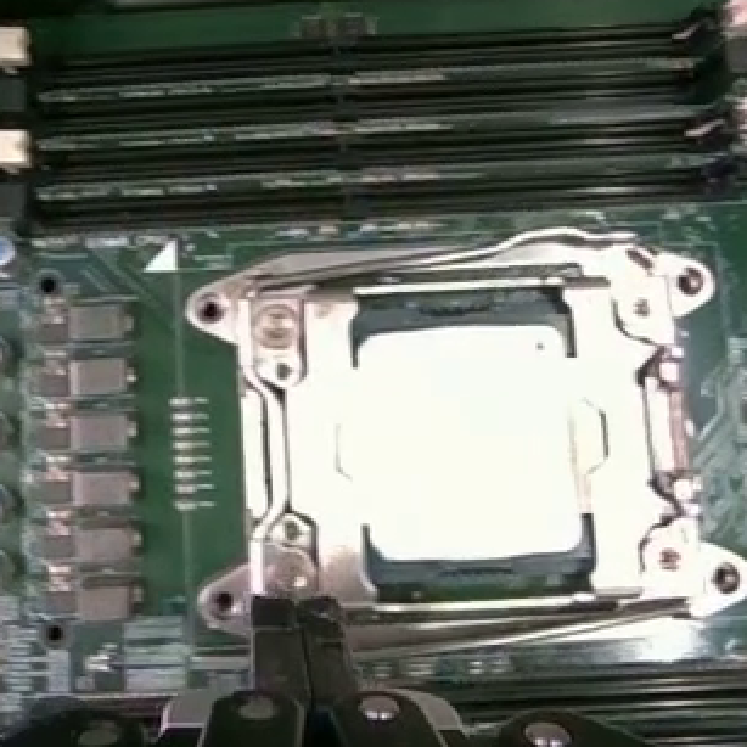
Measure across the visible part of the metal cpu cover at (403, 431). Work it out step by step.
Real span ≈ 8.3 cm
Edges: (244, 438), (684, 419)
Apparent span = √((684 - 244)² + (438 - 419)²) = 440 px
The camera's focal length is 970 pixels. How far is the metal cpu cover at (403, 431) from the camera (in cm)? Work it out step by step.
Distance = focal length · real span / apparent span = 970 · 8.3 / 440 = 18.3 cm
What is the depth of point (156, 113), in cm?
19.5
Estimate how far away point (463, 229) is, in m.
0.190
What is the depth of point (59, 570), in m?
0.182
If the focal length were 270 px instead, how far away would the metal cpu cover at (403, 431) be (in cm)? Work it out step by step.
Distance = focal length · real span / apparent span = 270 · 8.3 / 440 = 5.1 cm
